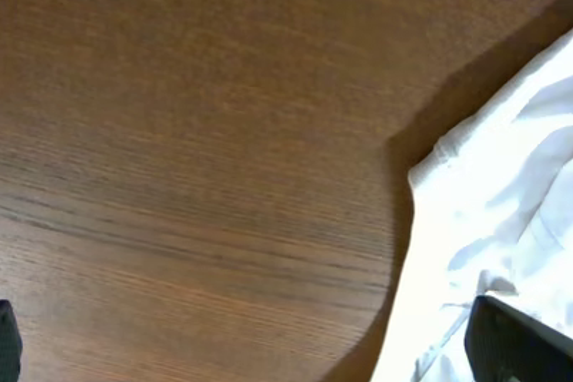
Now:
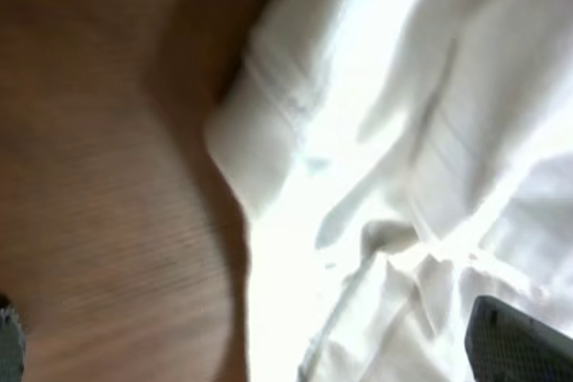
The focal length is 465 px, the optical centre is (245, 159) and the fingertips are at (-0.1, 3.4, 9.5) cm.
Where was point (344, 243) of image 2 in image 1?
[465, 272]
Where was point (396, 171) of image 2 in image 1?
[508, 243]
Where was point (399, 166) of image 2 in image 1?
[511, 240]
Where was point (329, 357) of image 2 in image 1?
[438, 366]
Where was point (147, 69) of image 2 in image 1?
[388, 145]
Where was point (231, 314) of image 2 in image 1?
[386, 292]
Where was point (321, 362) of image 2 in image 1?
[431, 367]
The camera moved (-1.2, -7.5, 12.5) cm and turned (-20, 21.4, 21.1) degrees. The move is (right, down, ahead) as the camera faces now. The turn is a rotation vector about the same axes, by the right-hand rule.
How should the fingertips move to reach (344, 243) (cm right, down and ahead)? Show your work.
Match in image 1: (465, 272)
Lens distortion: small
With the camera's turn undone = (465, 272) rotated by (20, -21.4, -21.1) degrees = (273, 58)
Disparity in y = 58 - 243 = -185 px
Pixels from centre = 58 - 159 = -101 px
Depth = (focal length * move down - pixels from centre * move ahead) / disparity = (465 * (-7.5) - (-101) * 12.5) / (-185) = (-3487.5 - (-1262.5)) / (-185) = -2225 / (-185) = 12.0 cm
Right of the camera = (x - centre x) * depth / focal length = (344 - 245) * 12.0 / 465 = 2.6 cm
Down from the camera = (y - centre y) * depth / focal length = (243 - 159) * 12.0 / 465 = 2.2 cm
Offset = (right, down, depth) - fingertips = (2.6, 2.2, 12.0) - (-0.1, 3.4, 9.5) = (2.7, -1.2, 2.5) cm
Would the fingertips close on that exact spot? no
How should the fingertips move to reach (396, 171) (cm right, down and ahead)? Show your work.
Match in image 1: (508, 243)
Lens distortion: small
With the camera's turn undone = (508, 243) rotated by (20, -21.4, -21.1) degrees = (299, 19)
Disparity in y = 19 - 171 = -152 px
Pixels from centre = 19 - 159 = -140 px
Depth = (focal length * move down - pixels from centre * move ahead) / disparity = (465 * (-7.5) - (-140) * 12.5) / (-152) = (-3487.5 - (-1750)) / (-152) = -1737.5 / (-152) = 11.4 cm
Right of the camera = (x - centre x) * depth / focal length = (396 - 245) * 11.4 / 465 = 3.7 cm
Down from the camera = (y - centre y) * depth / focal length = (171 - 159) * 11.4 / 465 = 0.3 cm
Offset = (right, down, depth) - fingertips = (3.7, 0.3, 11.4) - (-0.1, 3.4, 9.5) = (3.8, -3.1, 1.9) cm
Would the fingertips close on that exact spot? no
